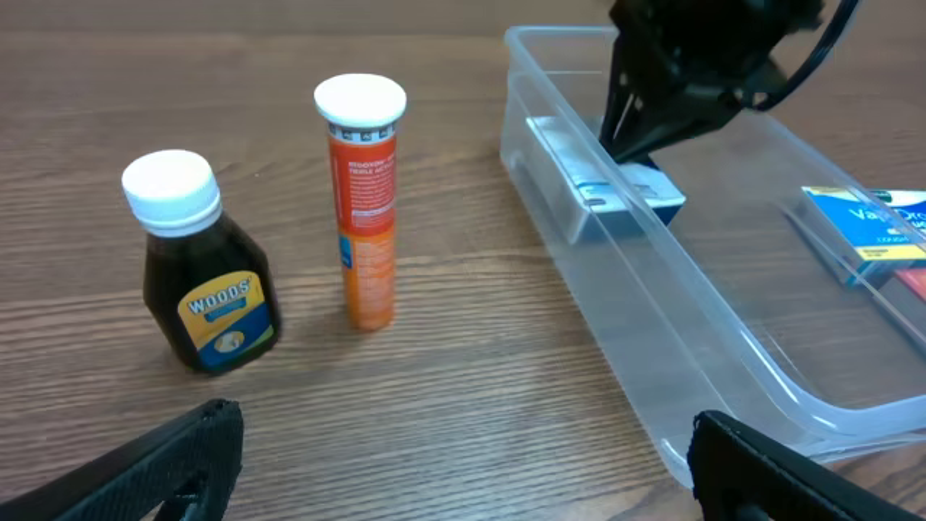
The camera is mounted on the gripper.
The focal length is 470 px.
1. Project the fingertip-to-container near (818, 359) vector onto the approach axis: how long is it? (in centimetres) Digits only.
15.8
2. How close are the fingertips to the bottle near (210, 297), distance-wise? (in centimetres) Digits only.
15.0
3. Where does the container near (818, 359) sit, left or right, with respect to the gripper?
right
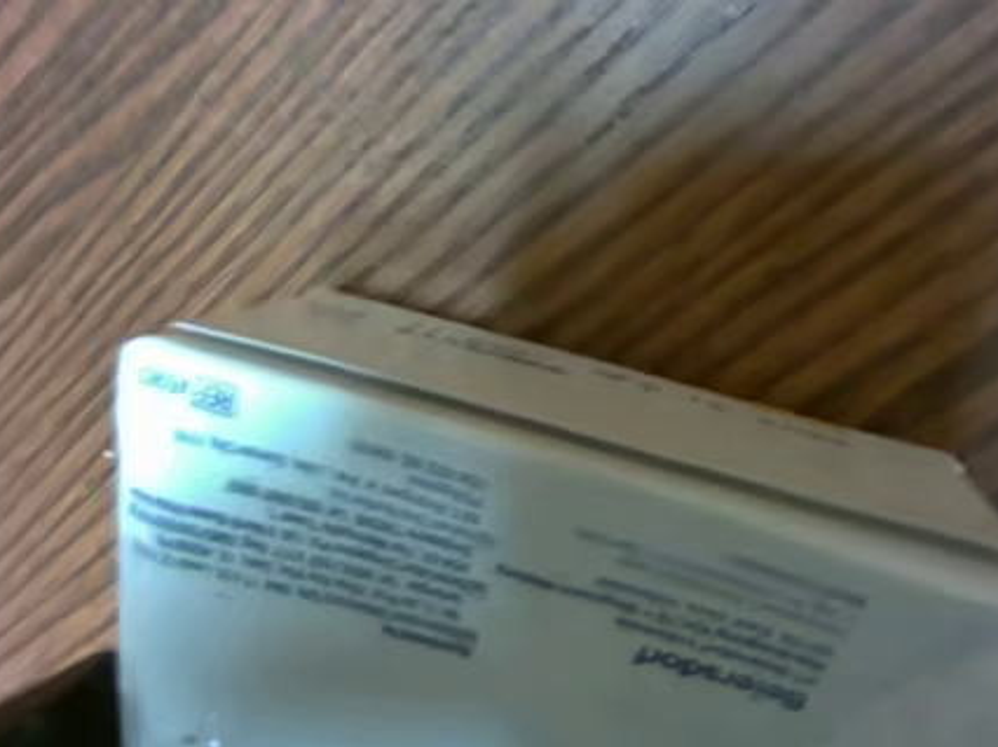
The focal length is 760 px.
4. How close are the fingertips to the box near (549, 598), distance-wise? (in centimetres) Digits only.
4.0
